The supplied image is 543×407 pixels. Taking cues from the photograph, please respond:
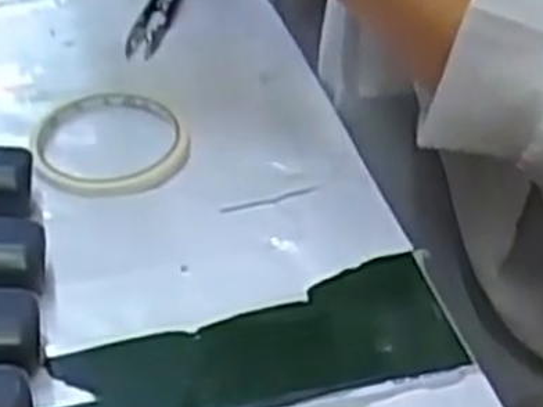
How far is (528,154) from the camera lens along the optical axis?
1.717ft

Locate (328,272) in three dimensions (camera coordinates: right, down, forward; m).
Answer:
(0.027, 0.033, 0.507)

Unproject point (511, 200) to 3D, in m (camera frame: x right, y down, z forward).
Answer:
(0.132, -0.001, 0.611)

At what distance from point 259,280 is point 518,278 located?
0.664 ft

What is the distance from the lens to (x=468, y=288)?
64.8cm

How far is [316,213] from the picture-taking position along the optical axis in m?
0.536

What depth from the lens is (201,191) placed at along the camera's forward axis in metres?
0.546

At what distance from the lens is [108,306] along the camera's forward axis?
474mm

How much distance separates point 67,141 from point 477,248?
24.0cm

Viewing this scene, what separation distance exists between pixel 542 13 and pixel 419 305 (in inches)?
5.60

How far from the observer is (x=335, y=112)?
2.007ft

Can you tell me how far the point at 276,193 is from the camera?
550mm

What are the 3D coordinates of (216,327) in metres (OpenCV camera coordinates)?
(-0.024, 0.055, 0.469)

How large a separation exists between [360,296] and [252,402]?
3.73 inches

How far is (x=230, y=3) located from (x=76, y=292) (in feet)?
0.982

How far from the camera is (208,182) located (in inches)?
21.70

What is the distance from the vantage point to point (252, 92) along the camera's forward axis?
0.640 m
